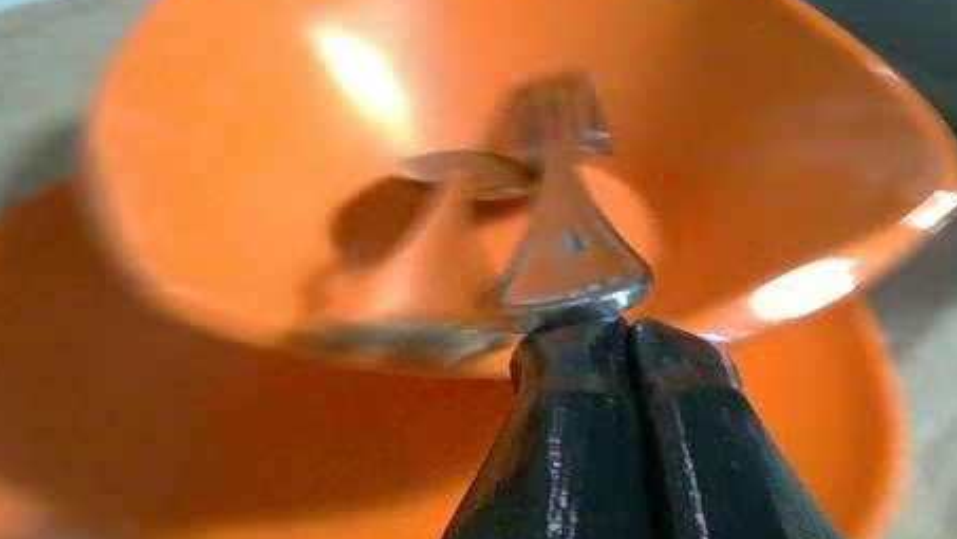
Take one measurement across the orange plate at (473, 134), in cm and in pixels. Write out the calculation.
True span ≈ 18.9 cm
Opposite edges: (85, 138), (947, 130)
Span in the image = √((947 - 85)² + (138 - 130)²) = 862 px
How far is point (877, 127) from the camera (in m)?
0.20
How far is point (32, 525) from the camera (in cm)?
16.2
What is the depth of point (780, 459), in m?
0.07
